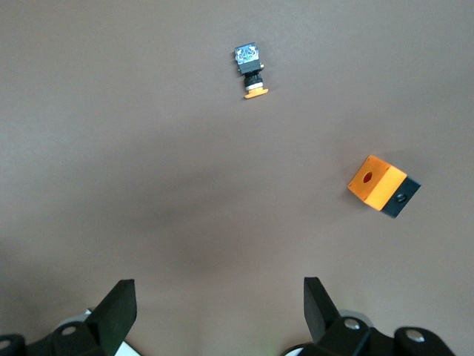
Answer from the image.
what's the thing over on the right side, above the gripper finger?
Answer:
orange block with a dark end
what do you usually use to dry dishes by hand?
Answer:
a dish towel
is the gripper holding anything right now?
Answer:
no
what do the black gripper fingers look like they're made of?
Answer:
plastic, with metal screws
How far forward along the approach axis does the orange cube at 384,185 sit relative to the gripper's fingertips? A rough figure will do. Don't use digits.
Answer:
twenty-nine centimetres
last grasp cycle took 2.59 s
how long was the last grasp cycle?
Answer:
2.59 s
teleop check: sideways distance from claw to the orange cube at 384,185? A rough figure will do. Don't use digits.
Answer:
twenty-five centimetres to the right
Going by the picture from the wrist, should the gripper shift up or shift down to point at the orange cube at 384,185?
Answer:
up
